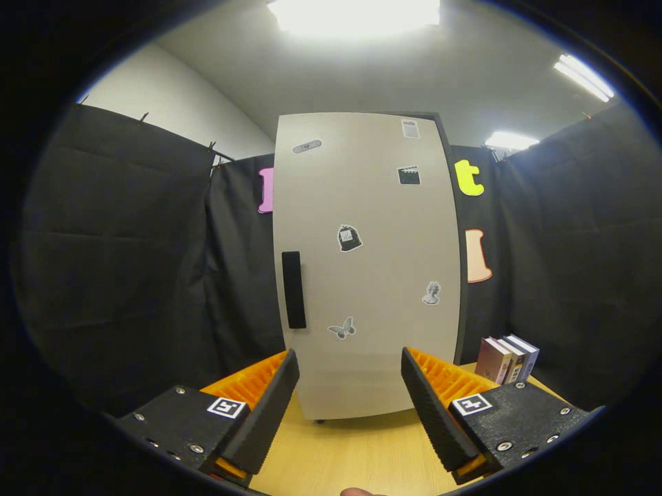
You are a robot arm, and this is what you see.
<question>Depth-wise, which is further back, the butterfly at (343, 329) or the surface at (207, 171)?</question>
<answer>the surface at (207, 171)</answer>
